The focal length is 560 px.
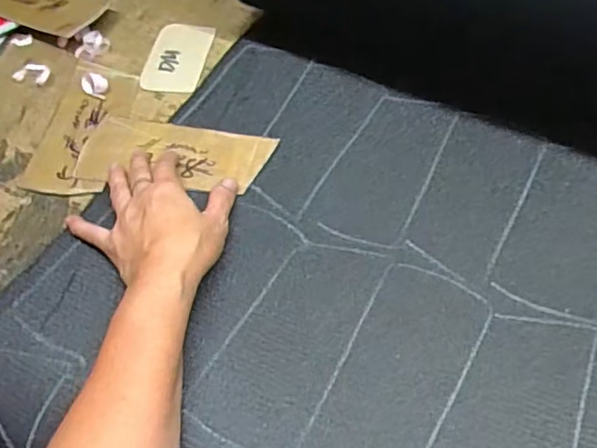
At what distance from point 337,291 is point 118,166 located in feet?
0.688

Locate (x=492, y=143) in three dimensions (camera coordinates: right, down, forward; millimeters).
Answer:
(166, -69, 480)

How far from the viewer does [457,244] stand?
0.422 meters

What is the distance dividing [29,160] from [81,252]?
0.391 ft

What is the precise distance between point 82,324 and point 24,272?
73 millimetres

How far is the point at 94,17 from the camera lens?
58.0 cm

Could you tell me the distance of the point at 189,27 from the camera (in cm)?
58.8

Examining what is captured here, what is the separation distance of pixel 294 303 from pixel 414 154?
0.556ft

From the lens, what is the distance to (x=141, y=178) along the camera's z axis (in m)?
0.437

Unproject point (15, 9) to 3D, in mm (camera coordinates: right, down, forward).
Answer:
(-288, -218, 576)

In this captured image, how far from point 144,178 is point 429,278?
0.753ft

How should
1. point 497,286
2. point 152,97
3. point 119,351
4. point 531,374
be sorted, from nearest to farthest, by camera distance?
point 119,351 < point 531,374 < point 497,286 < point 152,97

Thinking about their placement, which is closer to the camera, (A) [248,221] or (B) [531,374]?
(B) [531,374]

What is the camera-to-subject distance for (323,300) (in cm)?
40.1

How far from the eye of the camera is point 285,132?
0.494 m

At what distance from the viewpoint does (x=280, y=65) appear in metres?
0.542

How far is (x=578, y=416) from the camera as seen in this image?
344 millimetres

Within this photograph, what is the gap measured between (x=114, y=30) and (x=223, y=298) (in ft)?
1.126

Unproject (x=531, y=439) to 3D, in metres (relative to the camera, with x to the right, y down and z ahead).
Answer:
(0.143, 0.132, 0.339)

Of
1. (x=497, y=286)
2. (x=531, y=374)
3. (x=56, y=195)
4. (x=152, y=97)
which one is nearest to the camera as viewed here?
(x=531, y=374)

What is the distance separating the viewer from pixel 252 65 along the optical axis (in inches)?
21.37

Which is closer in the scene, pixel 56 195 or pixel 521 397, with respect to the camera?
pixel 521 397

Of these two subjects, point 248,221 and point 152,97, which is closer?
point 248,221
